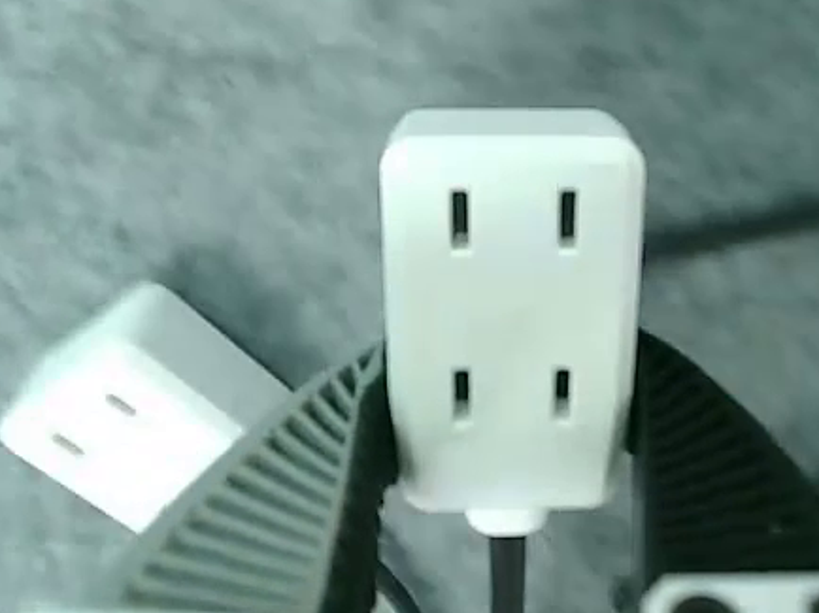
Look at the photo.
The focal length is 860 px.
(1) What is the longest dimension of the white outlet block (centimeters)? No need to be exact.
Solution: ~6 cm
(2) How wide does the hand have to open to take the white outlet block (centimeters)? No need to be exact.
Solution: ~3 cm
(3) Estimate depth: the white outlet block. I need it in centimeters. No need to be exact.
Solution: ~10 cm
